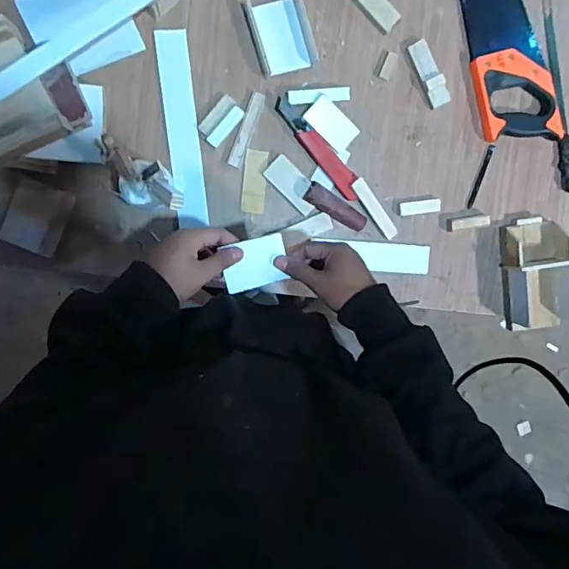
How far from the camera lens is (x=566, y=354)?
1.638m

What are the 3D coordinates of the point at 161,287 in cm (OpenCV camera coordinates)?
(-12.3, 0.3, 48.9)

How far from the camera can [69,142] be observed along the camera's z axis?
625mm

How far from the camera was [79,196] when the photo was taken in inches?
26.97

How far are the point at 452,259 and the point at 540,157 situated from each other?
0.683ft

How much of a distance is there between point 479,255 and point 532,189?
0.132 meters

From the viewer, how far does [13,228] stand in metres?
0.668

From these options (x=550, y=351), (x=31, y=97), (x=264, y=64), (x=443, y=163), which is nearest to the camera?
(x=31, y=97)

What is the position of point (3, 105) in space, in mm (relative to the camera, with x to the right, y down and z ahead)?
(-318, -203, 553)

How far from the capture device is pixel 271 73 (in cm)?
67.8

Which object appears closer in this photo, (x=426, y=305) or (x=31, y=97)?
(x=31, y=97)

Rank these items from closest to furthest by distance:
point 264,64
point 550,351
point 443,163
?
point 264,64
point 443,163
point 550,351

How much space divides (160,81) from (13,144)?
8.51 inches

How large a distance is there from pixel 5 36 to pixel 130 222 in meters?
0.259

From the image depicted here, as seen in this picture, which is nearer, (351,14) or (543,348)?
(351,14)

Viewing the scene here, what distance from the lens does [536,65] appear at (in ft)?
2.360

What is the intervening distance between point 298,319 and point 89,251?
13.82 inches

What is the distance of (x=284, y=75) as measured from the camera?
688 millimetres

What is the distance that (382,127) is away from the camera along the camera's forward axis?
72.7 cm

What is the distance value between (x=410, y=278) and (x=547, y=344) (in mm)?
1119

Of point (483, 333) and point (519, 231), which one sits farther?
point (483, 333)

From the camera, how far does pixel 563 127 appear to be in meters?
0.747

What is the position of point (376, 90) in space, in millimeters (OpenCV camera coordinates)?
(135, -285, 716)
